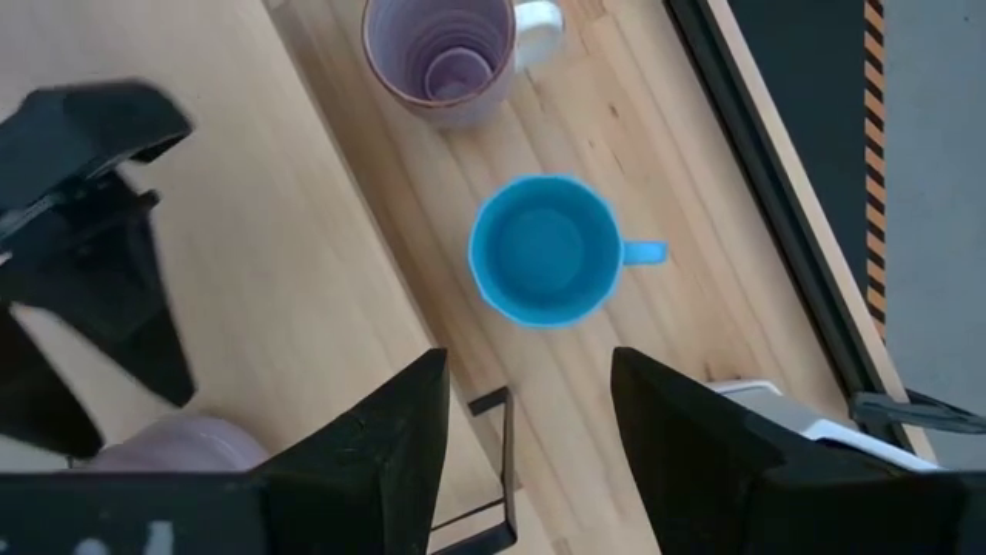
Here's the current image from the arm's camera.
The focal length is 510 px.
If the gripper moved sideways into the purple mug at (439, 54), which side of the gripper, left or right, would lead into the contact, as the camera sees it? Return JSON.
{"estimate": "left"}
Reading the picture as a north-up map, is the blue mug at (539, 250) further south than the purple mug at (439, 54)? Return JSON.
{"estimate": "yes"}
